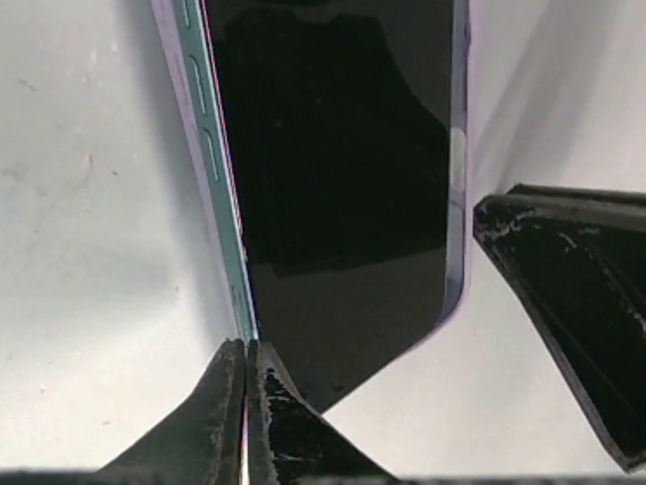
Checking the point at (568,456) against the point at (134,300), the one with less depth is the point at (134,300).
Between the point at (279,137) and the point at (421,258), the lens is nearest to the point at (279,137).
Along the camera's viewing axis, the point at (161,142) is 14.5 cm out.
